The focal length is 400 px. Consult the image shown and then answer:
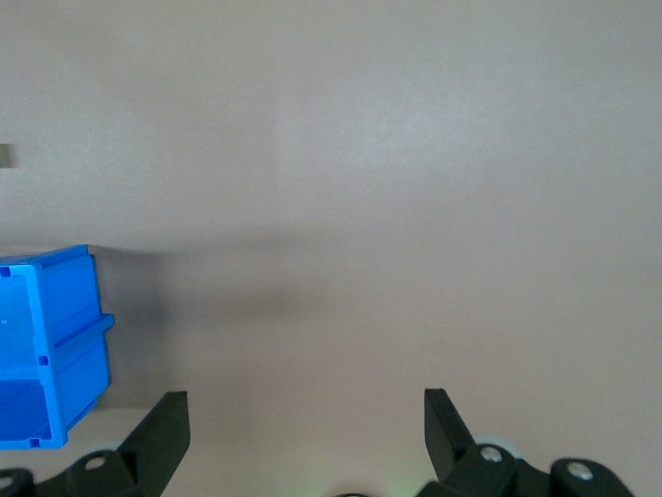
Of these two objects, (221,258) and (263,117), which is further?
(221,258)

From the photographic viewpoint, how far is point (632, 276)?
2.044 ft

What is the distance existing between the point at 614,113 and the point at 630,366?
1.323ft

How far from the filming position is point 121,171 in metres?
0.606

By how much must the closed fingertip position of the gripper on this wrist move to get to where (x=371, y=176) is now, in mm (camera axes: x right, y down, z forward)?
(68, -170, 438)

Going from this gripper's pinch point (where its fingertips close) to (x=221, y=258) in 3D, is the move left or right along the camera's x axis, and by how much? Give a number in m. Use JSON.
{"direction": "left", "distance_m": 0.164}

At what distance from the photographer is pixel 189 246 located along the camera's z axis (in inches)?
24.62

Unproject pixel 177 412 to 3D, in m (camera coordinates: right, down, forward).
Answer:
(-0.055, 0.057, 0.140)

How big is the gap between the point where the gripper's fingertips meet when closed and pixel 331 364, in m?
0.510

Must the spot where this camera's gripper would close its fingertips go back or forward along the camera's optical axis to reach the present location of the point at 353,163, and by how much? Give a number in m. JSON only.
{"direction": "forward", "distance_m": 0.435}

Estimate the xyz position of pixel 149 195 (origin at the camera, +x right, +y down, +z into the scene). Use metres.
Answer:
(-0.283, -0.084, 0.612)

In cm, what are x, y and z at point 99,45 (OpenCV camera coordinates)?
(-33.8, -29.7, 57.4)

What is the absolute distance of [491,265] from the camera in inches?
24.55

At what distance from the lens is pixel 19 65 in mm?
580

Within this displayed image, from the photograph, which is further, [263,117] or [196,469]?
[196,469]

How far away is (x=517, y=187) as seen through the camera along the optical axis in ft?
1.974

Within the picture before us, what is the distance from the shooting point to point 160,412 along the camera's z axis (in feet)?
0.428

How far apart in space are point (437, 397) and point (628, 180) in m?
0.634

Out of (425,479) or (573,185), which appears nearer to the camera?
(573,185)

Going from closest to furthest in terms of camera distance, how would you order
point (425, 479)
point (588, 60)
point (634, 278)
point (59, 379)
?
point (59, 379)
point (588, 60)
point (634, 278)
point (425, 479)

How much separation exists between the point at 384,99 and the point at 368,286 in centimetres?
28.1

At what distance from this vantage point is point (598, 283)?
626 millimetres

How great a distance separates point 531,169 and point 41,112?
73.6cm

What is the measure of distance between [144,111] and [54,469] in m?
0.639

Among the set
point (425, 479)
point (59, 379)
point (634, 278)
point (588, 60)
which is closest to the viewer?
point (59, 379)

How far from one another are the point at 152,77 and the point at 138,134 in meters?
0.085

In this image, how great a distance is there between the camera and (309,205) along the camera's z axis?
611 mm
